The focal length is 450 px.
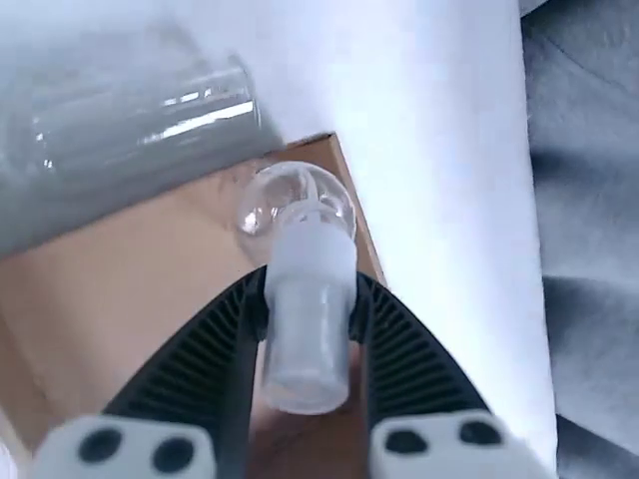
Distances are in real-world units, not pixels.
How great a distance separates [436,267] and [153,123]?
0.614 feet

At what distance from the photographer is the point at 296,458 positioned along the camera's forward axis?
0.247m

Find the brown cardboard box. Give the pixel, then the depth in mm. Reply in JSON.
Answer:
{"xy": [130, 270], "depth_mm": 207}

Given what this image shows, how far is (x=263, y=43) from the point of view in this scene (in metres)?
0.229

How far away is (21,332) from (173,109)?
11.7 centimetres

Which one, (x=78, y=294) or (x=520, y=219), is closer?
(x=78, y=294)

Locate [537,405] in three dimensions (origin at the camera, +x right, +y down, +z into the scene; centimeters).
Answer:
(16.0, 12.7, 34.7)

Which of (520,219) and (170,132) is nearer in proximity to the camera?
(170,132)

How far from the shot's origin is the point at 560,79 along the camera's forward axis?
30.2cm

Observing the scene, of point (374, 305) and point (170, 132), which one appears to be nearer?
point (374, 305)

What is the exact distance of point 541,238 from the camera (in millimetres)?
333

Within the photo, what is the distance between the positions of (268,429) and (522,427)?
207mm

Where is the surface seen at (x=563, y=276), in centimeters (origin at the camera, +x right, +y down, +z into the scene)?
(17.0, 2.7, 32.9)

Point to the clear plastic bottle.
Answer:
(295, 204)

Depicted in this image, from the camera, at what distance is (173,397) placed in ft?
0.281

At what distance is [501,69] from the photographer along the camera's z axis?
12.07 inches

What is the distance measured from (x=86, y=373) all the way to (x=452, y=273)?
8.54 inches

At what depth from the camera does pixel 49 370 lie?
194 millimetres

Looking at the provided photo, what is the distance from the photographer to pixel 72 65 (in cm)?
19.1
